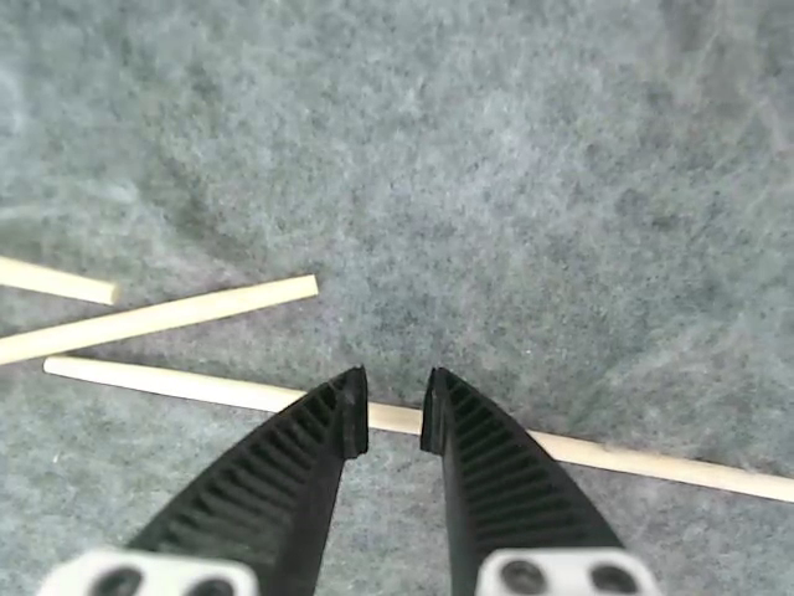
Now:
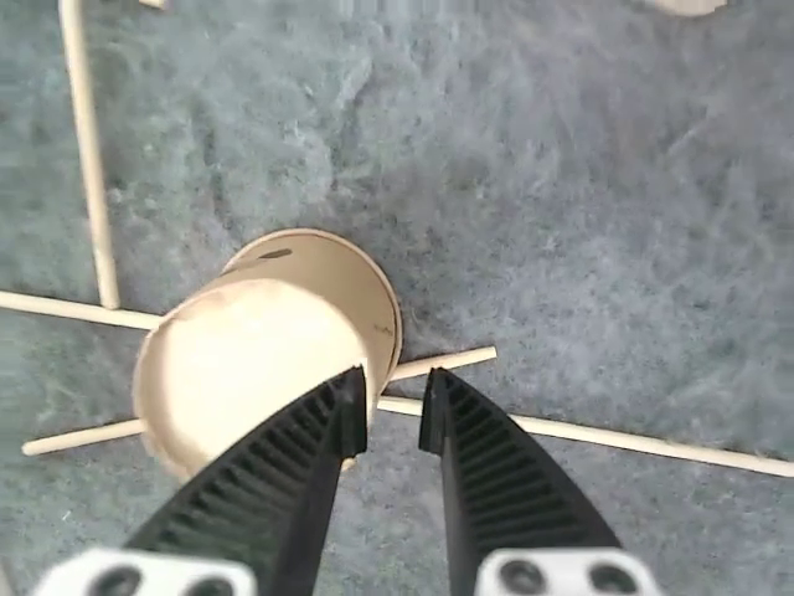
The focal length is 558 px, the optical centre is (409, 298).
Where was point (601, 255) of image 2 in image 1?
[498, 126]
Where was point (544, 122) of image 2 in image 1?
out of view
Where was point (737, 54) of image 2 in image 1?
out of view
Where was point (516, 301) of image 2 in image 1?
[357, 205]
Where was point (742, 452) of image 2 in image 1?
[718, 461]
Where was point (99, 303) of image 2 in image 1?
out of view
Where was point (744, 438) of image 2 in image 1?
[722, 439]
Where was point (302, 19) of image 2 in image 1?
out of view
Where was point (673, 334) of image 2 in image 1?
[615, 269]
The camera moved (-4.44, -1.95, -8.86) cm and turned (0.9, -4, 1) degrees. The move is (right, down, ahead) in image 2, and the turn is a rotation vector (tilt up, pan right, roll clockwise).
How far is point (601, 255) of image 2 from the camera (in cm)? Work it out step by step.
In image 1: (498, 126)
Lens distortion: small
Without the rotation = (498, 126) rotated by (-0.9, 4, -1) degrees = (535, 131)
Disparity in y = 131 - 255 = -124 px
Pixels from centre = 131 - 298 = -167 px
Depth = (focal length · move down - pixels from centre · move ahead) / disparity = (558 · (-1.95) - (-167) · (-8.86)) / (-124) = (-1088.1 - 1479.62) / (-124) = -2567.72 / (-124) = 20.7 cm
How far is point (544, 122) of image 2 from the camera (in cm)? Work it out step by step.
In image 1: out of view, so can't triangulate
Depth by eye ≈ 19.5 cm
